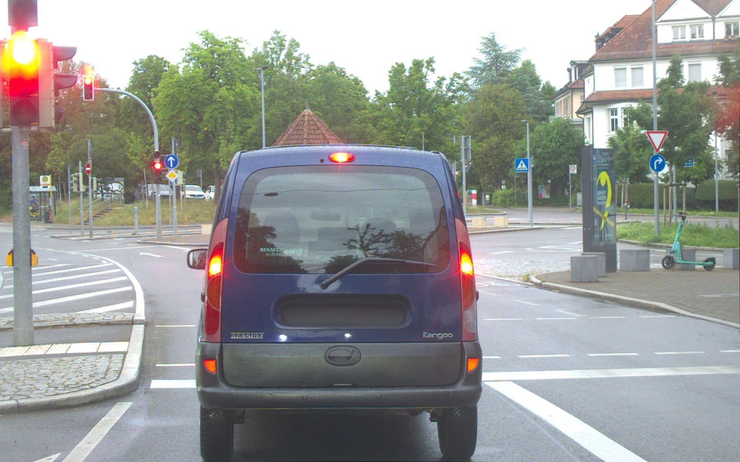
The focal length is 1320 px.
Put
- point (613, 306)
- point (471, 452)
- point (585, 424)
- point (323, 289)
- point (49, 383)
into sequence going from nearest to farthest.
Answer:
point (323, 289), point (471, 452), point (585, 424), point (49, 383), point (613, 306)

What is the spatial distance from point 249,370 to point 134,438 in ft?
5.97

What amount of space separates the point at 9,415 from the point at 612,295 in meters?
12.6

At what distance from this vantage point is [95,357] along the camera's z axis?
13322 millimetres

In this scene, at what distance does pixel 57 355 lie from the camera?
42.8 ft

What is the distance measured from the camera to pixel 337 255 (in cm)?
715

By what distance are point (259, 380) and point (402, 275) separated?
37.2 inches

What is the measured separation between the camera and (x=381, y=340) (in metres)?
7.14

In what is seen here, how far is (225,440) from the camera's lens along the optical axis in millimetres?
7208

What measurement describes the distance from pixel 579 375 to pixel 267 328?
5.16 meters

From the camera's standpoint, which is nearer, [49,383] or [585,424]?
[585,424]

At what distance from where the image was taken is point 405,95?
78080 mm

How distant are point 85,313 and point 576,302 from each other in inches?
286

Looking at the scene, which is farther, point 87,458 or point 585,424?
point 585,424

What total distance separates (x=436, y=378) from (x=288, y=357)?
81 cm

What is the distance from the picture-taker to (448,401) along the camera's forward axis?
23.4 ft

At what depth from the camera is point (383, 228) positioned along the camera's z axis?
23.5 ft

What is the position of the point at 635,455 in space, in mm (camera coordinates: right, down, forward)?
(1621, 1378, 7990)

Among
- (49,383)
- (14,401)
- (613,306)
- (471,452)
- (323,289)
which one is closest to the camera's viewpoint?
(323,289)

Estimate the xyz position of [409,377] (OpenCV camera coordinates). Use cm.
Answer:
(22, 80, 704)

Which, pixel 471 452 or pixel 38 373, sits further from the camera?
pixel 38 373

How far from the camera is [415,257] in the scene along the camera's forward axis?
7488 mm

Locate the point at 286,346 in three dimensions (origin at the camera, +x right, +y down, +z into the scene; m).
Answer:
(-0.43, 0.64, 7.09)
